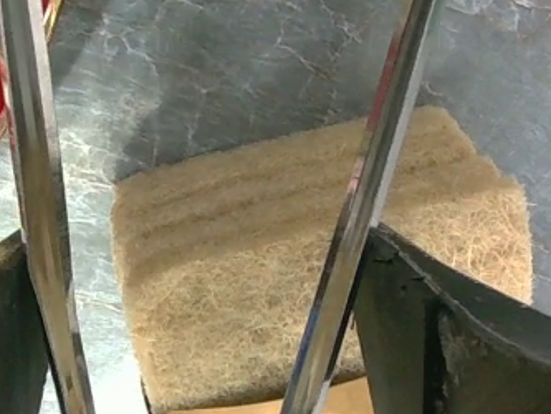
Distance of the spot at 244,136 relative to the spot at 517,408, in inches? Format: JSON

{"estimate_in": 4.8}

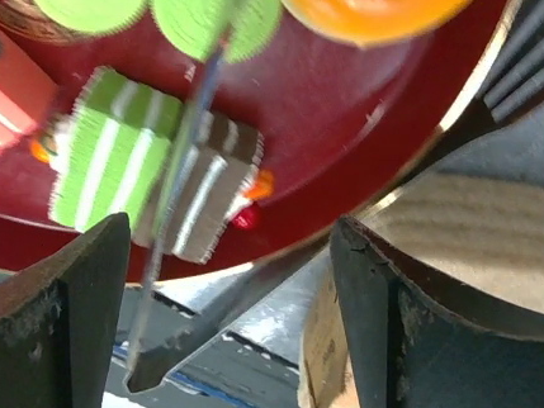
Distance of the spot at 334,325 relative to the spot at 445,319, in inches? Format: JSON

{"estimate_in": 7.2}

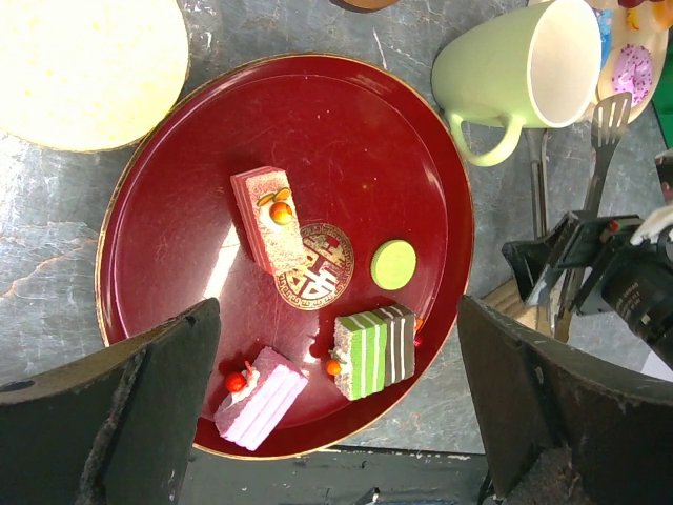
Distance of the spot at 414,277 relative to the spot at 178,338, in inches? Format: JSON

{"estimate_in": 11.5}

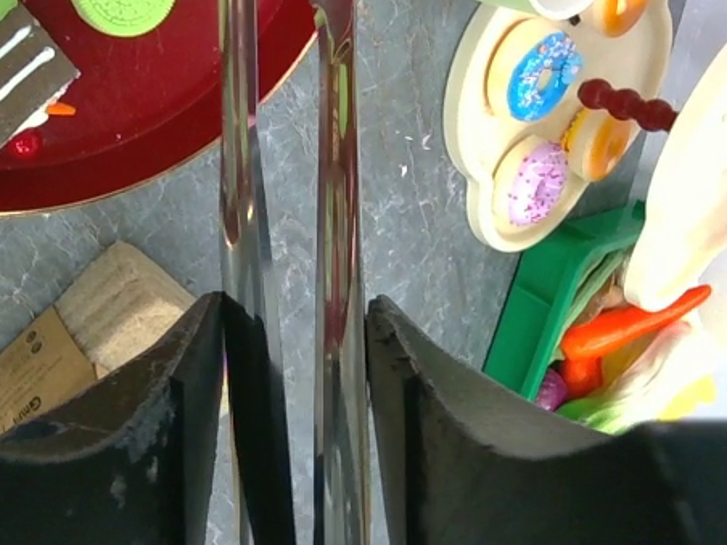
Distance of the spot at 576,153 relative to the spot at 713,95, in inches? Format: JSON

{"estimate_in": 7.7}

